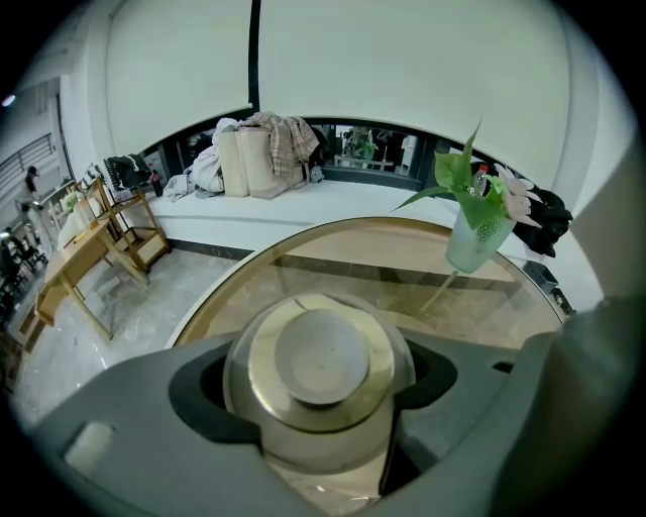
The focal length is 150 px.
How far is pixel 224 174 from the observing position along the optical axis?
19.13 inches

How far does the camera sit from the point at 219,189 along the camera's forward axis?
0.528 m

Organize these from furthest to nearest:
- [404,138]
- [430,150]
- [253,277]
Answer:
[404,138]
[430,150]
[253,277]

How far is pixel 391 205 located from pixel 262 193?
49.4 centimetres

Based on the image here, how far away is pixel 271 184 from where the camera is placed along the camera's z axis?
493mm

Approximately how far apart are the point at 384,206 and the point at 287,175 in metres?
0.377

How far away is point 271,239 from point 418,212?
64.3 cm

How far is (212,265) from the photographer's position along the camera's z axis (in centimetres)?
80.9

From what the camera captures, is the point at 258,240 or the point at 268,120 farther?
the point at 258,240

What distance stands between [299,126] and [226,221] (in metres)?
0.533

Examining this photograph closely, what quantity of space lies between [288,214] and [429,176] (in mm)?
680

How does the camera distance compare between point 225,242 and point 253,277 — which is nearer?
point 253,277

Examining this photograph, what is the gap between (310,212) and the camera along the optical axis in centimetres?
56.2

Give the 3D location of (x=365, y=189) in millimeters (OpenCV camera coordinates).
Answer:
(201, -309, 665)

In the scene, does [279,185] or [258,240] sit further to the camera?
[258,240]

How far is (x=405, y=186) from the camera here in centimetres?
69.1

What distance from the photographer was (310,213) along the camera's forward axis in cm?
56.3

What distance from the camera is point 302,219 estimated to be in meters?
0.587

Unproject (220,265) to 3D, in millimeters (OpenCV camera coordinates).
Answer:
(-612, 59, 814)

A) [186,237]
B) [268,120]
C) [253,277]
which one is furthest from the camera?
[186,237]

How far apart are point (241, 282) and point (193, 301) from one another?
0.778 meters

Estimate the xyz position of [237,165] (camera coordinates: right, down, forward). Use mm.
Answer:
(-300, -319, 451)

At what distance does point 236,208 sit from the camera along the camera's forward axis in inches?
23.16
